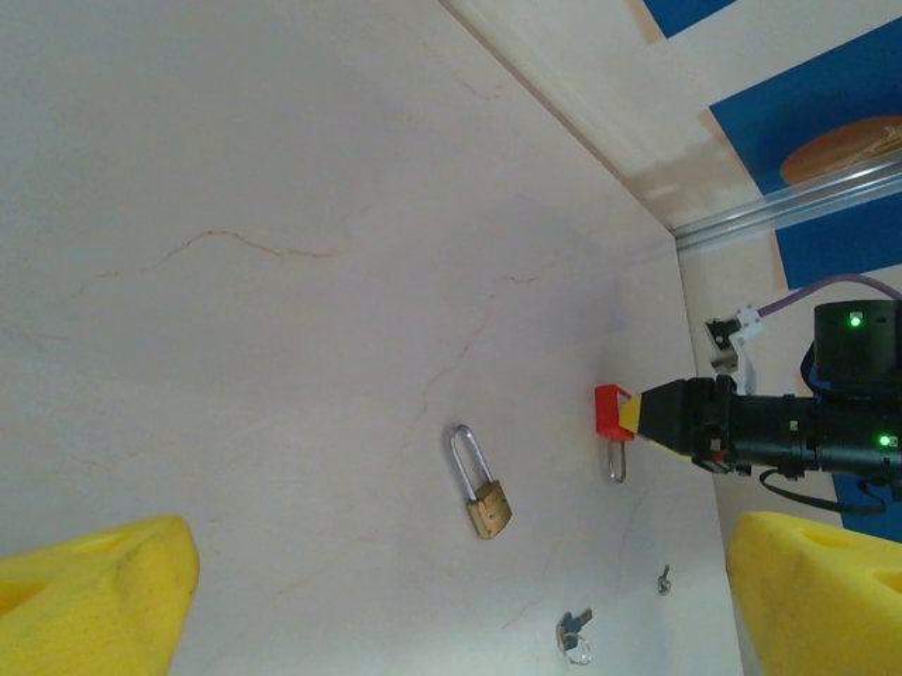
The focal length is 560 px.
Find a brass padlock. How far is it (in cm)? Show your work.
Pixel: (486, 506)
Edges: (454, 430), (499, 531)
Apparent size = sqrt((499 - 454)^2 + (531 - 430)^2) = 111 px
True size ≈ 7.0 cm
Depth = focal length * true size / apparent size = 560 * 7.0 / 111 = 35.3 cm
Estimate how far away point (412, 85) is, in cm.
40.8
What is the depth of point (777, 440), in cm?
40.3
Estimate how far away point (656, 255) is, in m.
0.757
